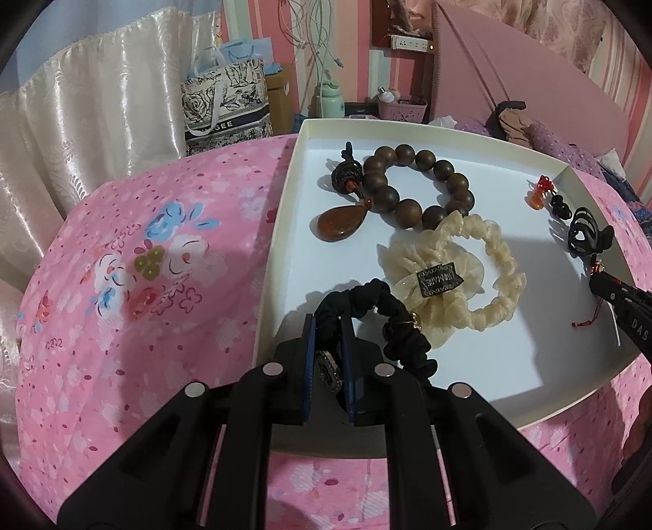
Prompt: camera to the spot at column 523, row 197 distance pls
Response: The depth is 19.2 centimeters.

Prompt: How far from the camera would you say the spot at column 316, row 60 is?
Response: Looks like 74.5 centimeters.

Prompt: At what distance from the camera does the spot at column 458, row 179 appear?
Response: Somewhere near 17.7 centimeters.

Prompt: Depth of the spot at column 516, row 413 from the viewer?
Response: 9.5 centimeters or so.

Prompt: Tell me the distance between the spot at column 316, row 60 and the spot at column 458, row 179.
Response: ~90.9 centimeters

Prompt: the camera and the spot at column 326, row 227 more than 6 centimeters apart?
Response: Yes.

